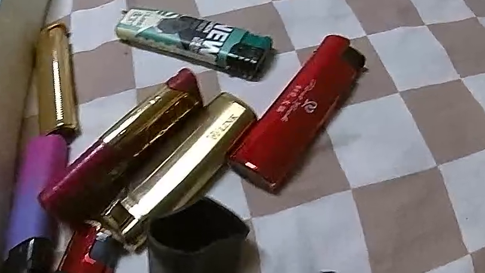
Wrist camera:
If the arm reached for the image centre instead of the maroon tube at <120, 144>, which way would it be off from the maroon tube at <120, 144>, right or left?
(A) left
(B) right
B

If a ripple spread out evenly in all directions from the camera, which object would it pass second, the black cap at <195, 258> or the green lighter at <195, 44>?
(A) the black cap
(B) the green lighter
B

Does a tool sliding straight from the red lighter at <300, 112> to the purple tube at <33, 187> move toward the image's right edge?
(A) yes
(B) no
B

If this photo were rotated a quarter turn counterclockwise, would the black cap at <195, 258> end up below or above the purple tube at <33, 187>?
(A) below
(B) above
B

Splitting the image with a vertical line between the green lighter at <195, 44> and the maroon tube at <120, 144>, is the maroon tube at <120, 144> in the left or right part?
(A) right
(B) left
B

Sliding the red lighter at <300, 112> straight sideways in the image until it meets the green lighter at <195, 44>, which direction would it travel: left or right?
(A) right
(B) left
B

